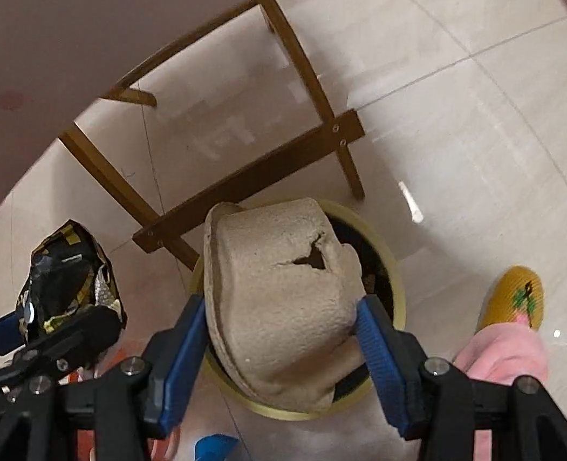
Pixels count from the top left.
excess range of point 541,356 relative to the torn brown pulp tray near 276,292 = 19.2 centimetres
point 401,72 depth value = 59.4 centimetres
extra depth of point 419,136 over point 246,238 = 41.9 centimetres
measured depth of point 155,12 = 9.5 centimetres
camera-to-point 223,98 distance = 73.4 centimetres
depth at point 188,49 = 82.0 centimetres
